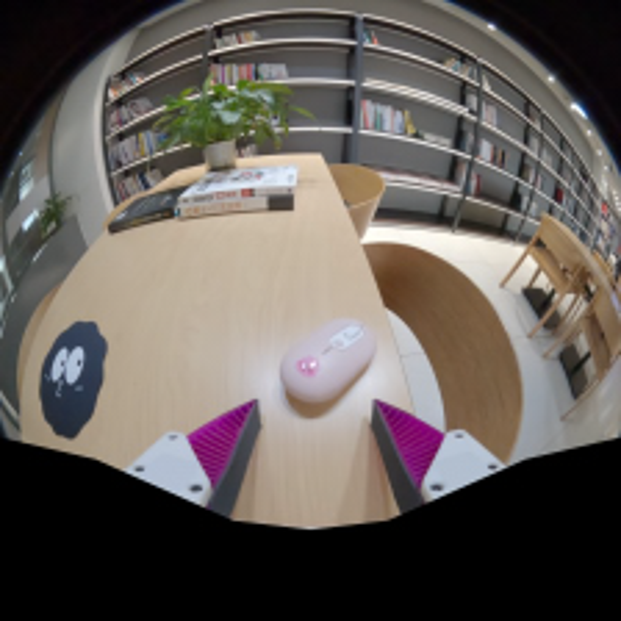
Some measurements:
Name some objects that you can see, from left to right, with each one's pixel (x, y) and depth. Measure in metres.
1. book: [159, 206]; 0.479 m
2. book: [261, 181]; 0.470 m
3. book: [270, 200]; 0.462 m
4. pink computer mouse: [325, 361]; 0.200 m
5. wooden chair: [361, 189]; 0.838 m
6. wooden chair: [475, 364]; 0.313 m

